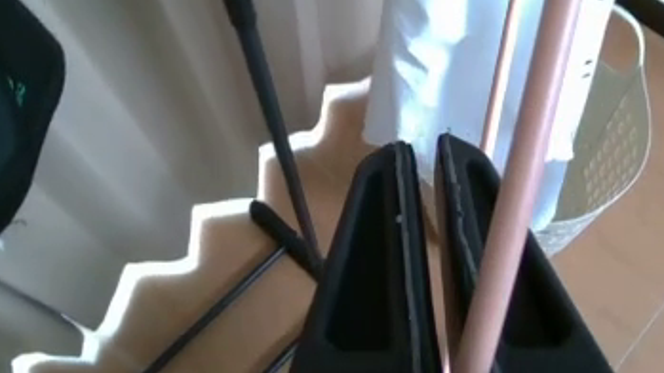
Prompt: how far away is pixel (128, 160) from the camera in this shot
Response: 1.042 metres

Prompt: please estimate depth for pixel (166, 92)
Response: 0.984 metres

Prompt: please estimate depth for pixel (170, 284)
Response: 1.292 metres

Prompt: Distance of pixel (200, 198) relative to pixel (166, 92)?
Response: 0.361 metres

